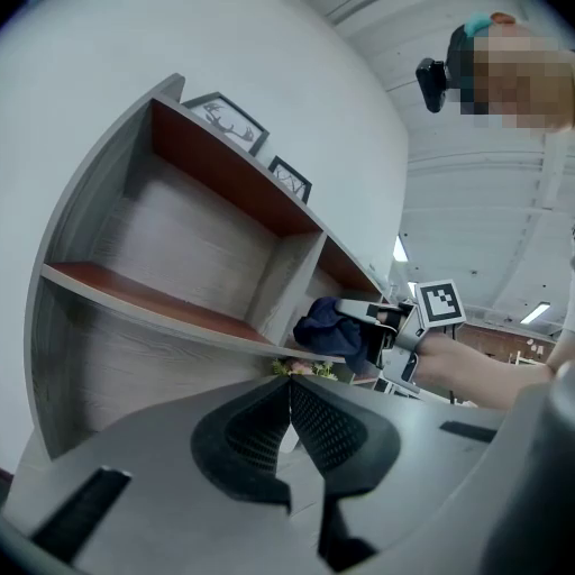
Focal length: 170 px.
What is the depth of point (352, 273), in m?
0.411
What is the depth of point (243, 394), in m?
0.079
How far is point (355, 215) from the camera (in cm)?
53.8
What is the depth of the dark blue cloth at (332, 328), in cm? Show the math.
True span ~ 11.8 cm
Edge pixels: (307, 314), (366, 349)
Apparent span = sqrt((366 - 307)**2 + (349 - 314)**2) = 69 px
Depth = focal length * true span / apparent span = 170 * 11.8 / 69 = 29.1 cm
